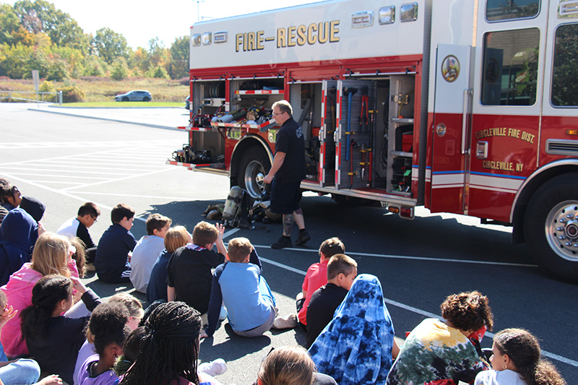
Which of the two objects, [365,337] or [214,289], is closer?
[365,337]

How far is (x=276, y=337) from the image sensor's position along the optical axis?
197 inches

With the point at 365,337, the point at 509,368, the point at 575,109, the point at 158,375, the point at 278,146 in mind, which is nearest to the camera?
the point at 158,375

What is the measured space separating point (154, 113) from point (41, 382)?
4093cm

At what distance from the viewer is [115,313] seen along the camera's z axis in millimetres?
3090

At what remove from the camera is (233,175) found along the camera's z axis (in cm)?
1070

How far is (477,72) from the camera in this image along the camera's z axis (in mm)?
6938

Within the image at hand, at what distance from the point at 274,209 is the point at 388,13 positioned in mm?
3147

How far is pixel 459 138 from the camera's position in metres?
7.04

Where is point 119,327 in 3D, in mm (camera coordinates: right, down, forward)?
(-931, 743, 3076)

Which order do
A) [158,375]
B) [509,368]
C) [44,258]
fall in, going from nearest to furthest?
[158,375] < [509,368] < [44,258]

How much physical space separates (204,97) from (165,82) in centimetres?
6687

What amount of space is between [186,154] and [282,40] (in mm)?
3629

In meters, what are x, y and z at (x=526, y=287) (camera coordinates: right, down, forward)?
(2.63, 1.06, 6.21)

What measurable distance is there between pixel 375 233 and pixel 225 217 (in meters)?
2.47

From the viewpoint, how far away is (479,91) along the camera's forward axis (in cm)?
693

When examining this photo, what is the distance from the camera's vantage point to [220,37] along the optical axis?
11.0m

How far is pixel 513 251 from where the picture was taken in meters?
7.79

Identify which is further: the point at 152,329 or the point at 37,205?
the point at 37,205

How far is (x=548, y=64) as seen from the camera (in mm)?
6340

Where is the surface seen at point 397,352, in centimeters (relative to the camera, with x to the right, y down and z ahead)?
(73, 107, 374)

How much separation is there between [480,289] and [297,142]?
3.22 metres

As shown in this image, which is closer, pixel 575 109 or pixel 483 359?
pixel 483 359
